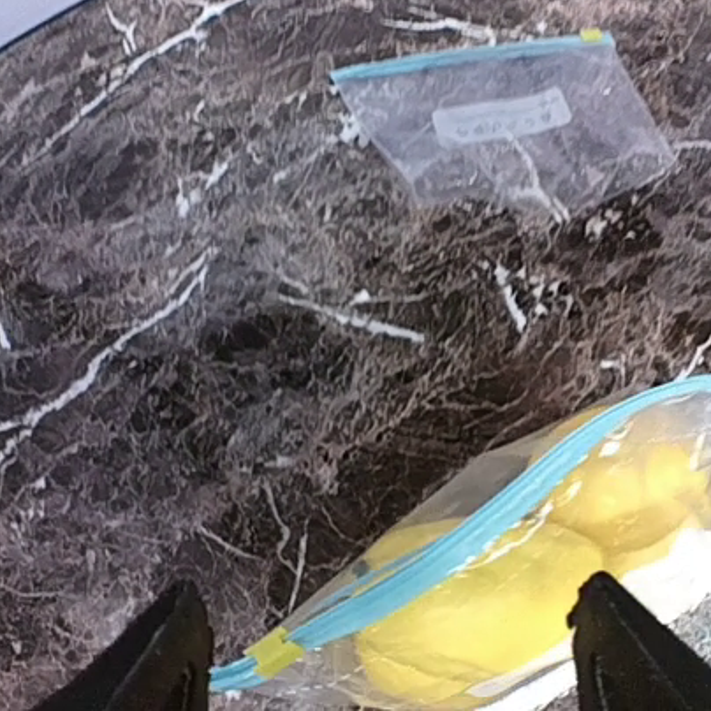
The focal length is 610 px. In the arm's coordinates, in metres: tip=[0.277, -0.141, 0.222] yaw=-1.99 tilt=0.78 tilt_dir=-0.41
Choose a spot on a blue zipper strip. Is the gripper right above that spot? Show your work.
Blue zipper strip: pixel (426, 569)
Spot straight below the gripper: (395, 572)
Offset right in the picture ≈ 0.008 m
Offset up in the picture ≈ 0.001 m
Picture right, in the arm's axes = (cos(yaw), sin(yaw)) = (cos(-1.99), sin(-1.99)) = (-0.407, -0.913)
Picture up, in the arm's axes = (-sin(yaw), cos(yaw)) = (0.913, -0.407)
Move = offset right × picture right + offset up × picture up = 0.008 × (-0.407, -0.913) + 0.001 × (0.913, -0.407) = (-0.002, -0.008) m
Target = tip + move = (0.277, -0.141) + (-0.002, -0.008) = (0.275, -0.149) m
Distance to move = √((-0.002)² + (-0.008)²) = 0.008 m
Lined up (within 0.02 m)? 0.008 < 0.02, so yes
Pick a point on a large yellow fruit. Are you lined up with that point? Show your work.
Large yellow fruit: pixel (490, 618)
Spot straight below the gripper: (395, 572)
Offset right in the picture ≈ 0.029 m
Offset up in the picture ≈ -0.019 m
Picture right, in the arm's axes = (cos(yaw), sin(yaw)) = (cos(-1.99), sin(-1.99)) = (-0.407, -0.913)
Picture up, in the arm's axes = (-sin(yaw), cos(yaw)) = (0.913, -0.407)
Move = offset right × picture right + offset up × picture up = 0.029 × (-0.407, -0.913) + (-0.019) × (0.913, -0.407) = (-0.029, -0.019) m
Target = tip + move = (0.277, -0.141) + (-0.029, -0.019) = (0.248, -0.160) m
Distance to move = √((-0.029)² + (-0.019)²) = 0.035 m
Lined up (within 0.02 m)? 0.035 ≥ 0.02, so no
